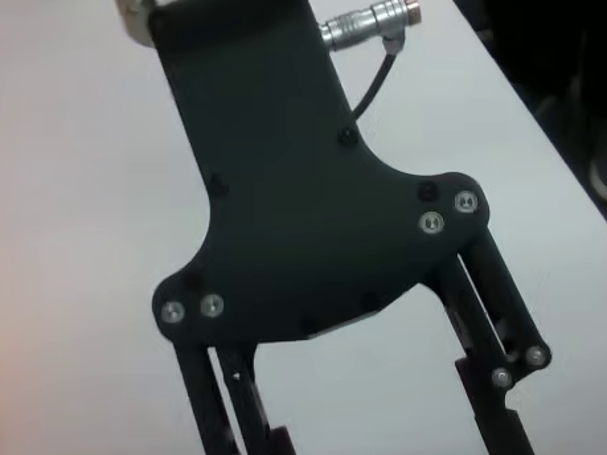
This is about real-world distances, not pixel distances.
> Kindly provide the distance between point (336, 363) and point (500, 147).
196 millimeters
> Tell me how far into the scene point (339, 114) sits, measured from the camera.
194 millimeters
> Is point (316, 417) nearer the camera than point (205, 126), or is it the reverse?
point (205, 126)
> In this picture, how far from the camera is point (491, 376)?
198 millimeters
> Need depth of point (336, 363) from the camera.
422 millimeters
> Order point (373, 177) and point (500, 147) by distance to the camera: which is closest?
point (373, 177)
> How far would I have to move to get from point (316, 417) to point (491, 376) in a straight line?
215 millimeters
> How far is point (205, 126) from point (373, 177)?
42 millimeters
